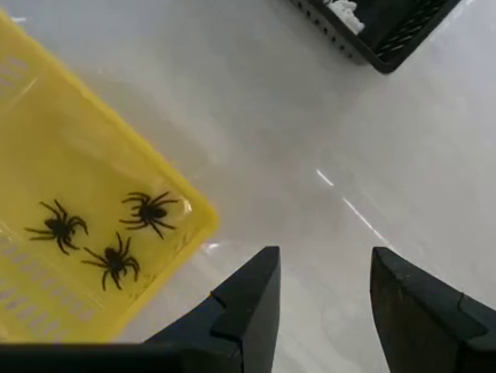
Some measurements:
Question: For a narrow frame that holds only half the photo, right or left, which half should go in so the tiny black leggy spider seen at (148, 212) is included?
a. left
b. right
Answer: a

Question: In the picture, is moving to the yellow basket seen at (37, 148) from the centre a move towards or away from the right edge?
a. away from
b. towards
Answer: a

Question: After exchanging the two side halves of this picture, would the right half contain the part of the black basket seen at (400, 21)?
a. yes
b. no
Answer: b

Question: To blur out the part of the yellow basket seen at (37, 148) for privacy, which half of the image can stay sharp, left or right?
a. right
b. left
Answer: a

